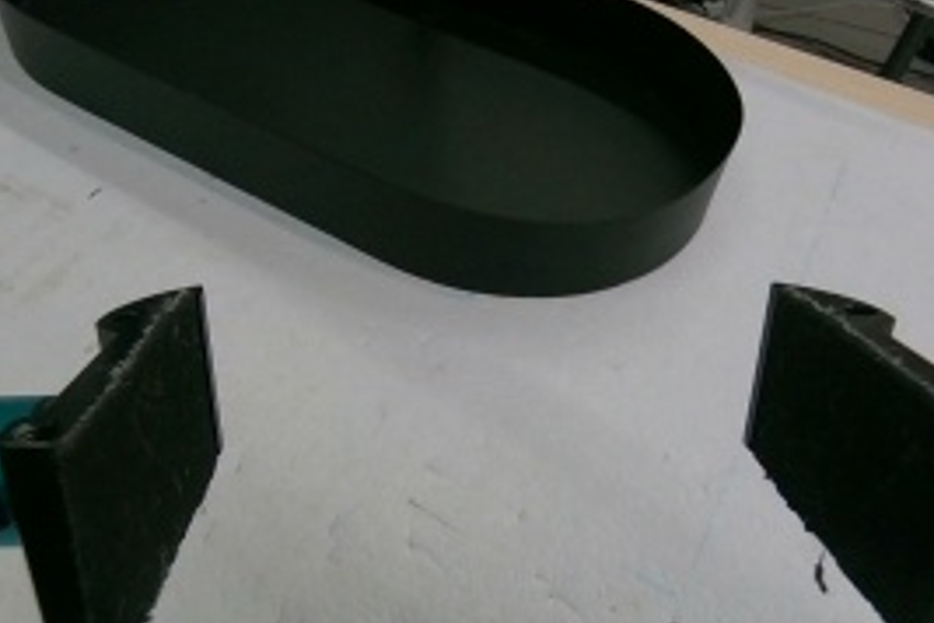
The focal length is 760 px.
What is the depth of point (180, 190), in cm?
24.8
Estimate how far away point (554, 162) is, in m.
0.273
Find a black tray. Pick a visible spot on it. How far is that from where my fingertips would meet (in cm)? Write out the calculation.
Where the fingertips would meet: pixel (482, 418), depth ≈ 11.2 cm
Black tray: pixel (456, 103), depth ≈ 29.2 cm
Ahead = object depth - fingertip depth = 29.2 - 11.2 = 18.0 cm
Right of the fingertips ≈ 0.4 cm
Down from the fingertips ≈ -11.0 cm
Total distance = √(ahead² + right² + down²) = √(18.0² + 0.4² + (-11.0)²) = 21.1 cm
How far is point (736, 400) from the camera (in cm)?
20.9
